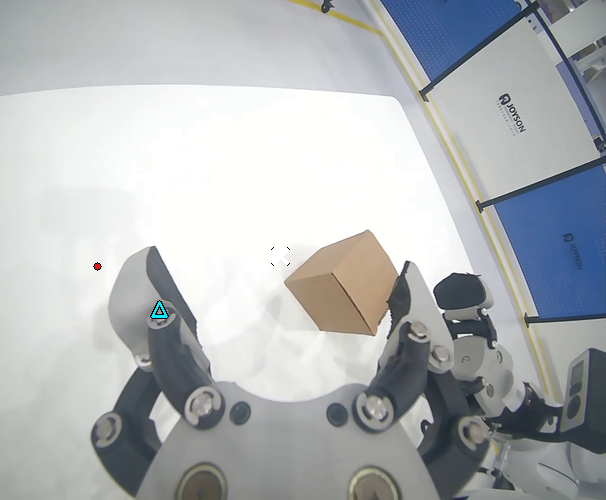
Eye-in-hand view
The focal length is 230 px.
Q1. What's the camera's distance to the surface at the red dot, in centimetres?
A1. 17.6

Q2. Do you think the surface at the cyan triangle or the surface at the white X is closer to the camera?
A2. surface at the cyan triangle

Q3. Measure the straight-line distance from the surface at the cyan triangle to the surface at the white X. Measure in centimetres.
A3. 20.2

